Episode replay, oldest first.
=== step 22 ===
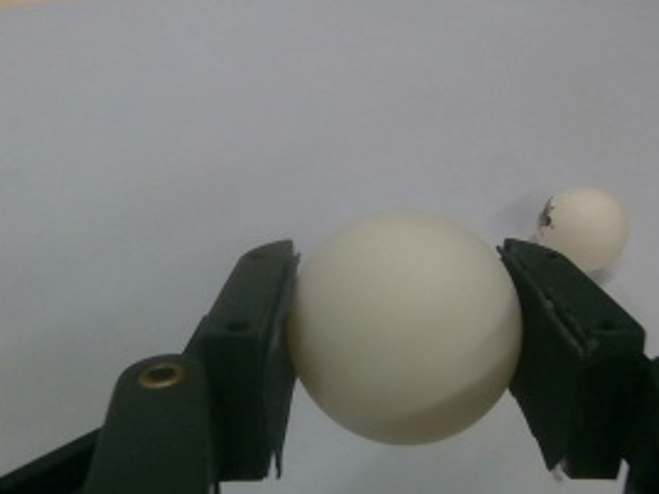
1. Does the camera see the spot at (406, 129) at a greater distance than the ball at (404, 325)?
yes
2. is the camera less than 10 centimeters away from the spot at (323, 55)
no
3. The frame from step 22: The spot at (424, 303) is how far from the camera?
6.7 centimeters
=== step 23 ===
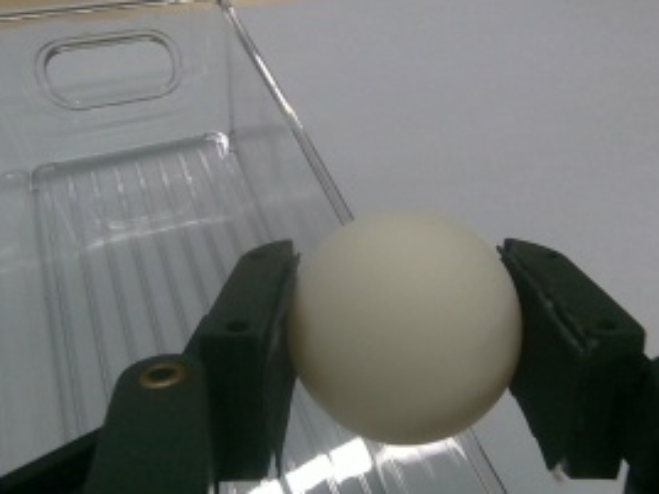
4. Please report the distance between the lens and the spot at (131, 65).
27.3 centimeters
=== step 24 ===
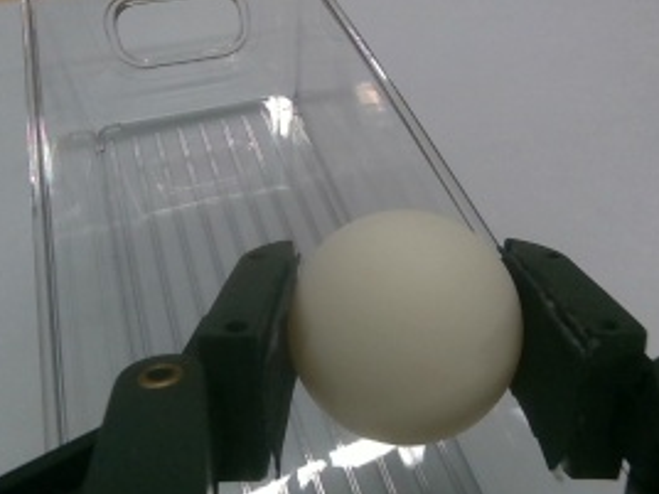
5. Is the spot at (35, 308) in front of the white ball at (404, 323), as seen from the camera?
no
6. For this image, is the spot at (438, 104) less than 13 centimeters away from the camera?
no
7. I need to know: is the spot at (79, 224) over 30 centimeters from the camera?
no
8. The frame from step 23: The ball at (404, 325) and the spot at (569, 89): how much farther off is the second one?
25.9 centimeters
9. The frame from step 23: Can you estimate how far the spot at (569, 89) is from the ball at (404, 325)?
31.4 centimeters
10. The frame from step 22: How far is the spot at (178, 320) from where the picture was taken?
20.9 centimeters
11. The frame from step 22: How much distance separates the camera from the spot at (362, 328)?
7.2 centimeters
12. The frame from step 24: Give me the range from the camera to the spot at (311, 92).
26.3 centimeters
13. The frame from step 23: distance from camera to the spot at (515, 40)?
35.7 centimeters
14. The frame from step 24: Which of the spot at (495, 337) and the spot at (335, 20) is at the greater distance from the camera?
the spot at (335, 20)
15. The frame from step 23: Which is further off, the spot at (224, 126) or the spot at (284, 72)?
the spot at (284, 72)
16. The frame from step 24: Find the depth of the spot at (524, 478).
16.4 centimeters
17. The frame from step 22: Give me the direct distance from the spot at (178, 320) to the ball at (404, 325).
15.7 centimeters
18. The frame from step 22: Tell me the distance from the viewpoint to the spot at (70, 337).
19.9 centimeters
